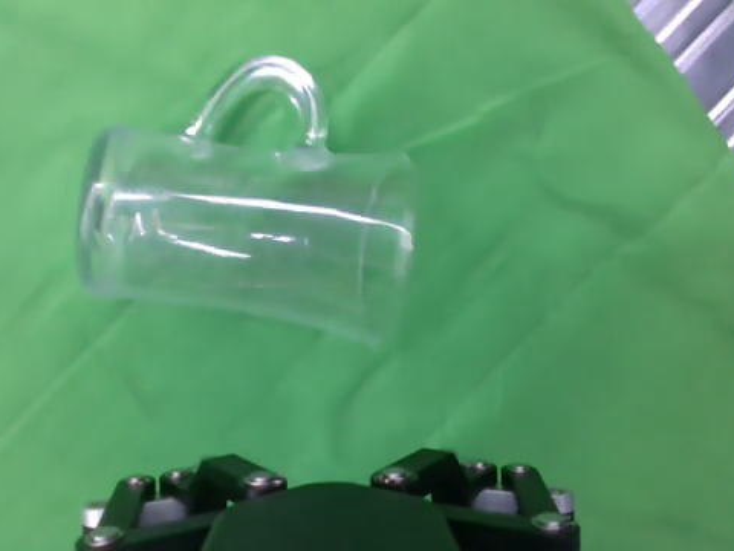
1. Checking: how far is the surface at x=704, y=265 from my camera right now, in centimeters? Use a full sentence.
The range from the camera to the surface at x=704, y=265 is 42.0 cm.
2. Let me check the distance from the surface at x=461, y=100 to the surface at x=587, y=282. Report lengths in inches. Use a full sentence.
As the crow flies, the surface at x=461, y=100 to the surface at x=587, y=282 is 5.3 in.
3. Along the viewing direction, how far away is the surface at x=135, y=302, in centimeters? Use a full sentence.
From where the picture was taken, the surface at x=135, y=302 is about 34.1 cm away.
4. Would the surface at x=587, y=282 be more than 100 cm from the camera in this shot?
No
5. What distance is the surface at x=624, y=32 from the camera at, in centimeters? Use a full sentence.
Along the camera's viewing axis, the surface at x=624, y=32 is 36.4 cm out.
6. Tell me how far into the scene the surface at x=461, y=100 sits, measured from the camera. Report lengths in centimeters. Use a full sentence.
The distance between the lens and the surface at x=461, y=100 is 35.1 cm.
